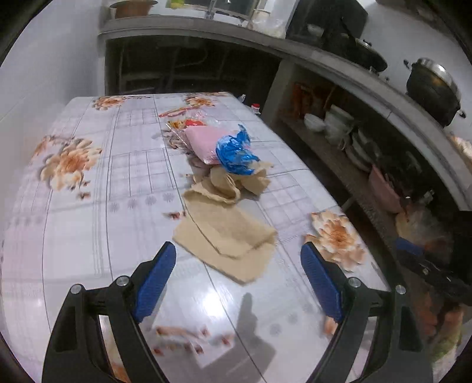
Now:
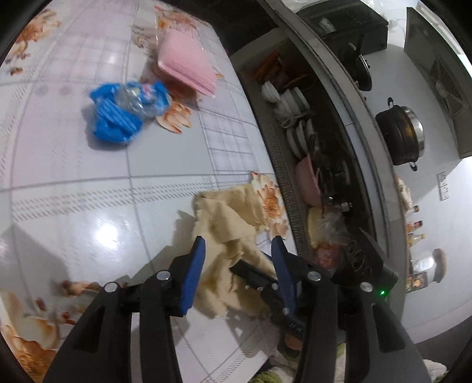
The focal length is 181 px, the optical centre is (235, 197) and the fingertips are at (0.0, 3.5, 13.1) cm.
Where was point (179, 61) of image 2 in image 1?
[213, 151]
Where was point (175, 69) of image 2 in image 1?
[214, 159]
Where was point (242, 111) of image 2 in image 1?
[286, 162]
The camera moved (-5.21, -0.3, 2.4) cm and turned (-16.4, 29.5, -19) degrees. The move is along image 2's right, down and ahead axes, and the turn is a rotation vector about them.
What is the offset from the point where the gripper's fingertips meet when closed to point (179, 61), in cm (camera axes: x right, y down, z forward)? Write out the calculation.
Same point in image 1: (213, 151)
Lens distortion: too large to triangulate
Depth ≈ 14.1 cm
Right of the camera ≈ -5.8 cm
Down from the camera ≈ -14.0 cm
Offset = (right, down, depth) - fingertips = (-5.8, -14.0, 14.1) - (0.0, 3.5, 13.1) = (-5.8, -17.5, 1.0) cm
Would closing now pinch that exact spot? no
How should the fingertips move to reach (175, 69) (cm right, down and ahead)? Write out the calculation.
Same point in image 1: (214, 159)
Lens distortion: too large to triangulate
Depth ≈ 14.4 cm
Right of the camera ≈ -6.1 cm
Down from the camera ≈ -13.1 cm
Offset = (right, down, depth) - fingertips = (-6.1, -13.1, 14.4) - (0.0, 3.5, 13.1) = (-6.1, -16.6, 1.3) cm
Would closing now pinch that exact spot? no
